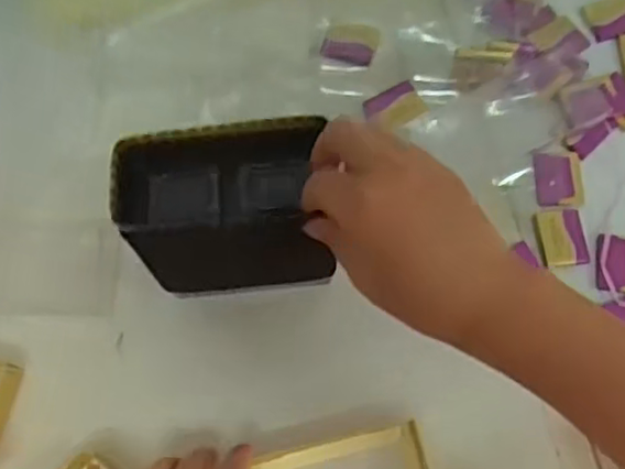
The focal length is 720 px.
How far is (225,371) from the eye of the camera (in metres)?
0.470

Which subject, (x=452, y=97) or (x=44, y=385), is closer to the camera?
(x=44, y=385)

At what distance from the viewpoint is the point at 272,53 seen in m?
0.543

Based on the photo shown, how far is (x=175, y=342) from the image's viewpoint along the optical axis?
0.477 metres

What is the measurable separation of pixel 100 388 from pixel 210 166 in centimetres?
18.2

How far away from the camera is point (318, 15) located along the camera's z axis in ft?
1.832

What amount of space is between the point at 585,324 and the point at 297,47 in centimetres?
33.6

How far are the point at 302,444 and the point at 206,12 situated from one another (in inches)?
12.96

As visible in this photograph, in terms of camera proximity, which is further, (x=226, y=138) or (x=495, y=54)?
(x=495, y=54)

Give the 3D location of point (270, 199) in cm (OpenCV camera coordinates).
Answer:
(-2.3, -1.9, 39.0)

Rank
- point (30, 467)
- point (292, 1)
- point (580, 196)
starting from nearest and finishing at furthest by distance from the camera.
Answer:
1. point (30, 467)
2. point (580, 196)
3. point (292, 1)

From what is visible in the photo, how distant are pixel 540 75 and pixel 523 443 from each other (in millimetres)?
263

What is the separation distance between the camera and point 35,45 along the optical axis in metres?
0.496

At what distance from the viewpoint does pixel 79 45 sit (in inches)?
20.59

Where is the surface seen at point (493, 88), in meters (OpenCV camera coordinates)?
(0.134, -0.108, 0.532)

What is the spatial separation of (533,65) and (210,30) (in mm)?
244

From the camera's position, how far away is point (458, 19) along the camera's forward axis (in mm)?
552

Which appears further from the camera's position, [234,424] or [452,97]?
[452,97]

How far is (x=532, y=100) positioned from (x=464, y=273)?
27.8 cm

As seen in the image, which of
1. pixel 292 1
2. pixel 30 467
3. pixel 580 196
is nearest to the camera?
pixel 30 467

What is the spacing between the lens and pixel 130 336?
48.1cm

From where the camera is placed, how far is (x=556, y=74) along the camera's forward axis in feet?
1.734

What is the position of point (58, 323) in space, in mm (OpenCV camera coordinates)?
(-169, 59, 481)
